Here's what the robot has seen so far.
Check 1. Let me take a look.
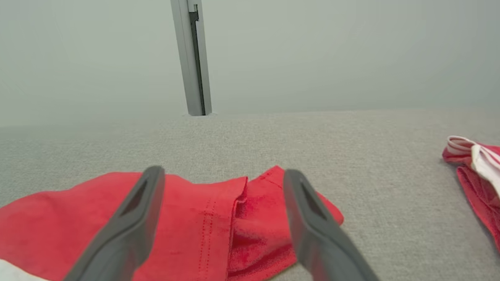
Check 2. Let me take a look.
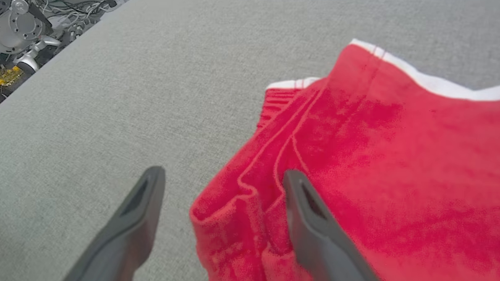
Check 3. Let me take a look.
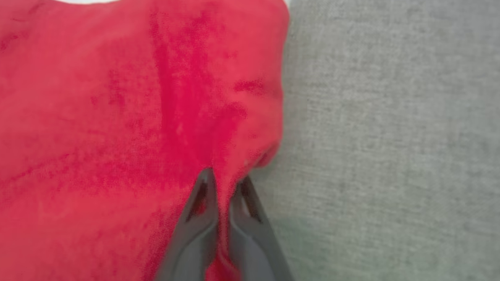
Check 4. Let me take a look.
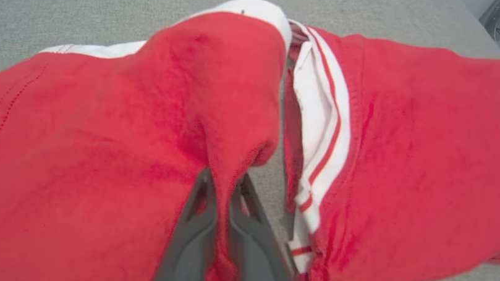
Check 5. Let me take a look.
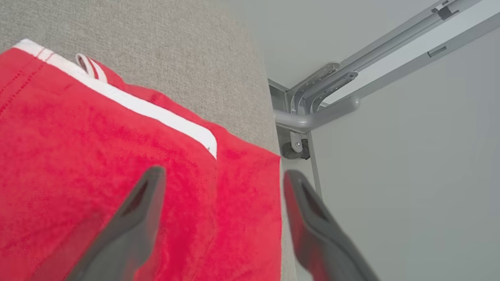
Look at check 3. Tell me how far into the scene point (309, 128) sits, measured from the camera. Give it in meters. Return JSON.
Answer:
{"value_m": 0.116}
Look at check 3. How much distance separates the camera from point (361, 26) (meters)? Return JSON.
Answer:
{"value_m": 0.129}
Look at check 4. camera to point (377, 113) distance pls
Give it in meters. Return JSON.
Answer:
{"value_m": 0.181}
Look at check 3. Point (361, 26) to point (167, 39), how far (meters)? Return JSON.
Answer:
{"value_m": 0.078}
